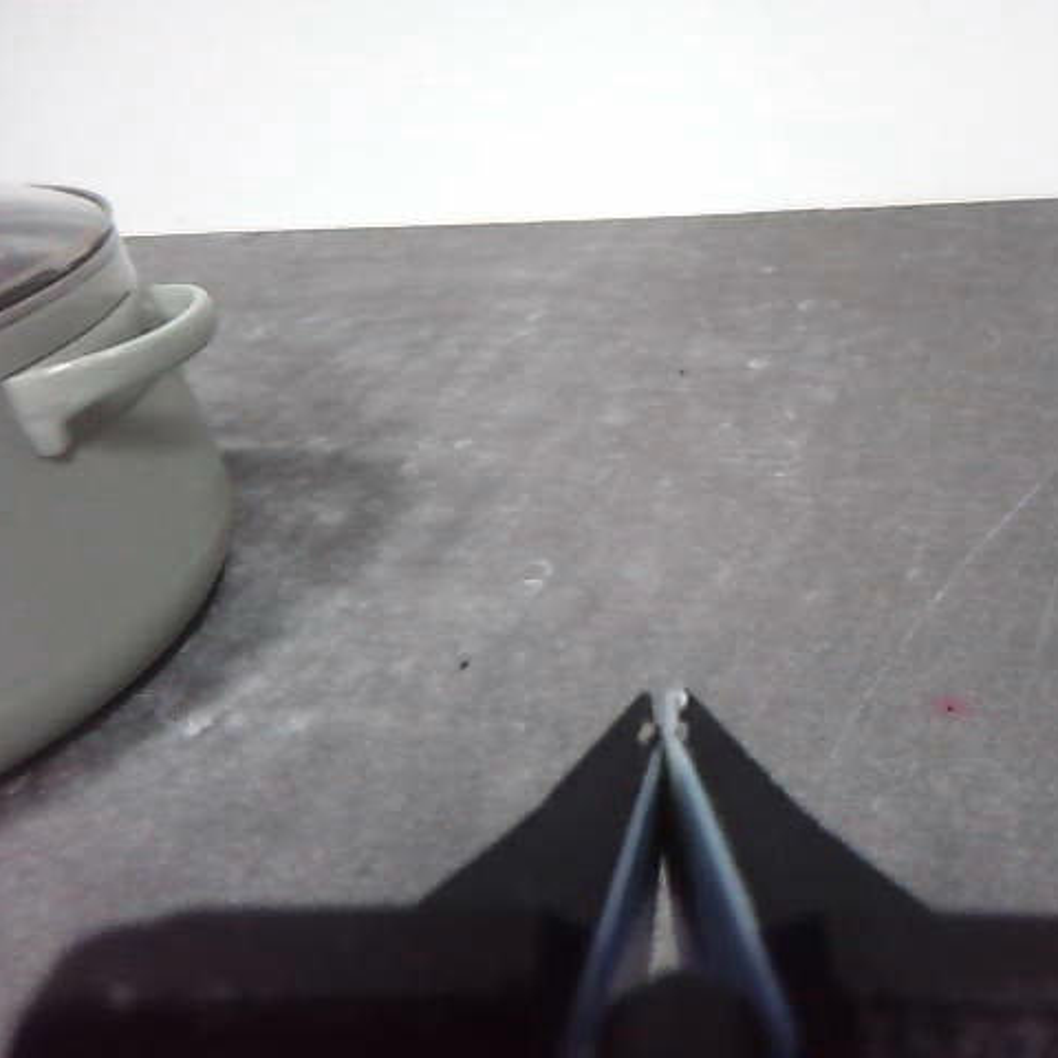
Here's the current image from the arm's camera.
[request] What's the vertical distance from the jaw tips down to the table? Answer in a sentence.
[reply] I'd estimate 12.2 cm.
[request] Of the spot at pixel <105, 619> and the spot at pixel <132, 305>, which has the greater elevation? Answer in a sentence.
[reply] It's the spot at pixel <132, 305>.
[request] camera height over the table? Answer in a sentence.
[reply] It's 21.6 cm up.
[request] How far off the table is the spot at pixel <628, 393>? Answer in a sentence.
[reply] It's 0.0 cm up.
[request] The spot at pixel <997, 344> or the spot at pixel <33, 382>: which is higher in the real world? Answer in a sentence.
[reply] The spot at pixel <33, 382> is higher.
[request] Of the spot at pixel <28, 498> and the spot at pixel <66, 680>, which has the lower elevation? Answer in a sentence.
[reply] The spot at pixel <66, 680> is lower.
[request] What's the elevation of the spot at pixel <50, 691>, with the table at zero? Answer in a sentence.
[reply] Its height is 3.4 cm.
